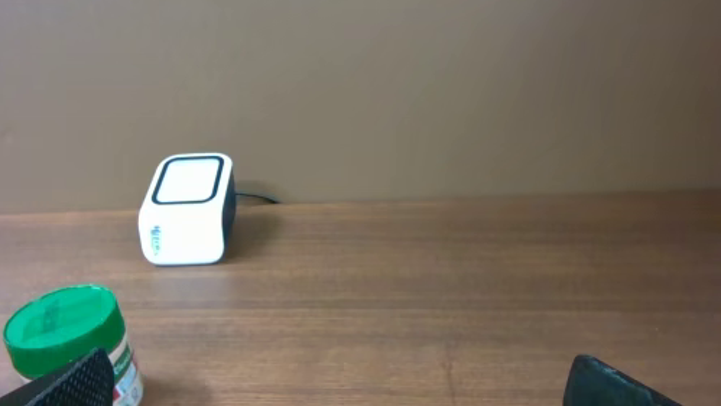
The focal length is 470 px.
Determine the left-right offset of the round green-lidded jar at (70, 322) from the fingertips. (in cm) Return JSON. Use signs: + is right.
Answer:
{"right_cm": -16.8}
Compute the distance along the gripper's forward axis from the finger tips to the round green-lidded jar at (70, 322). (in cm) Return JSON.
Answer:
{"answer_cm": 15.9}
